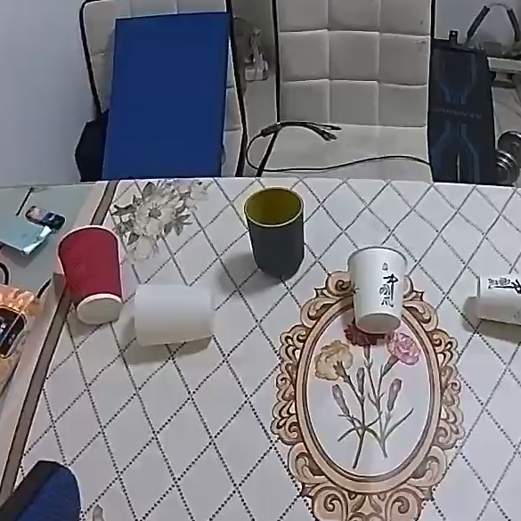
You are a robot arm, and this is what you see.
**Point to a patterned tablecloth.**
column 210, row 454

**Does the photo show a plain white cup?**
yes

